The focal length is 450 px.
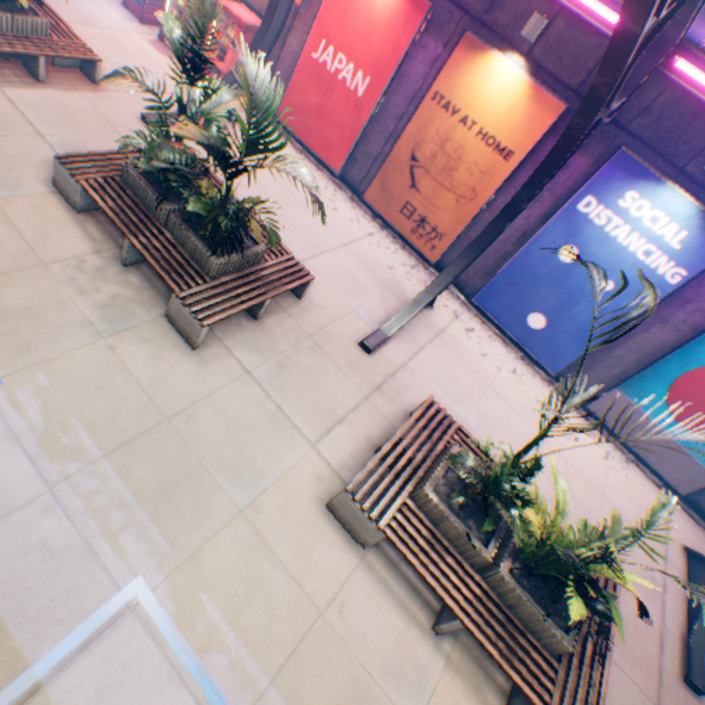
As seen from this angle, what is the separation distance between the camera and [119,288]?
662 centimetres

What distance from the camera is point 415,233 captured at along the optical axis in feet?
37.4

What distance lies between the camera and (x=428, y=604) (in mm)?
6231

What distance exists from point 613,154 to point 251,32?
9.11 metres

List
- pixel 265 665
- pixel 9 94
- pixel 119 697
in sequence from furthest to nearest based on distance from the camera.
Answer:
pixel 9 94 > pixel 265 665 > pixel 119 697

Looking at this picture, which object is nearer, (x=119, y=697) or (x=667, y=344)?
(x=119, y=697)

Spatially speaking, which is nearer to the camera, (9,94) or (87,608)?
(87,608)

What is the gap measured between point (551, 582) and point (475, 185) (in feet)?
25.8

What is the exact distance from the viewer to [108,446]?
5.26 meters

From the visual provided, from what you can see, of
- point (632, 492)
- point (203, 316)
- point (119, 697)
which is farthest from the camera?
point (632, 492)

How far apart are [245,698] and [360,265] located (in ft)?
26.1

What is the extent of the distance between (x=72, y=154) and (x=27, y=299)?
9.17ft

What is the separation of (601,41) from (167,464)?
10.1 metres

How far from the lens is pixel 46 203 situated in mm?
6834

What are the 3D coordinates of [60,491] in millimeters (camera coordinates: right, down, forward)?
(-3161, 1486, 4755)

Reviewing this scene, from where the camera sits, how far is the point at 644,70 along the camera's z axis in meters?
7.16

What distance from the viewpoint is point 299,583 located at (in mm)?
5518

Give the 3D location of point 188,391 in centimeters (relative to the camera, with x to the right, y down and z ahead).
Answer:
(-232, 53, 621)

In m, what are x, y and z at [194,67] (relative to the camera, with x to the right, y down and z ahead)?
(-2.12, -3.80, 5.58)

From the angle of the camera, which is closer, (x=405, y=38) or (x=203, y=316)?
(x=203, y=316)

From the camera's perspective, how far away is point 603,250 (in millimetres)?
9382

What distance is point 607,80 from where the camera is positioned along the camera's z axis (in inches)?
221

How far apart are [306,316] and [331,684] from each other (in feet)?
17.7
